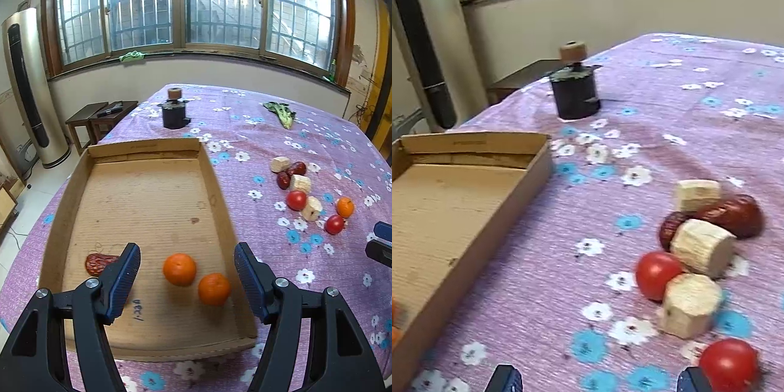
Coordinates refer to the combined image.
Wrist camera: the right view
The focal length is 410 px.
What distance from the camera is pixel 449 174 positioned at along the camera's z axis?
0.420m

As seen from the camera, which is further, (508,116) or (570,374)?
(508,116)

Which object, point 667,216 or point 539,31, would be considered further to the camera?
point 539,31

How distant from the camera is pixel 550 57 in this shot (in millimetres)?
1898

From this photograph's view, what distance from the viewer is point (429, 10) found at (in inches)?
68.33

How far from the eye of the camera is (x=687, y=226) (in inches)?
9.97

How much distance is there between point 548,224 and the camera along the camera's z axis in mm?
329

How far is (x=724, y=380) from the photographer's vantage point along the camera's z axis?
170 mm

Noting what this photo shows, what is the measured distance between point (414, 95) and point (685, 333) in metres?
2.295

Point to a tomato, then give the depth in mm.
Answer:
(729, 366), 171 mm

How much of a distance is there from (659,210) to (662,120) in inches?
6.61

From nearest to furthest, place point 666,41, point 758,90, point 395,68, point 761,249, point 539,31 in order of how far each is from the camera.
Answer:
point 761,249 < point 758,90 < point 666,41 < point 539,31 < point 395,68

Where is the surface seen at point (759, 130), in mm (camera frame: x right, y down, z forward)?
(178, -74, 398)

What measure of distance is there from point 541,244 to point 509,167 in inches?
5.19

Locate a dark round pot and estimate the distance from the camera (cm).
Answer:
[575, 92], 48.2 cm

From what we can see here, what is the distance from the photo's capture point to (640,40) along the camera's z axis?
778 mm

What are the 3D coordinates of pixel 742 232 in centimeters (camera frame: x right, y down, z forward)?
(10.6, 2.3, 26.6)

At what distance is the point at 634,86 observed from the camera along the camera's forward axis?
0.565m

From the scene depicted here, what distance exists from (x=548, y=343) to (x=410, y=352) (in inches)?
3.40
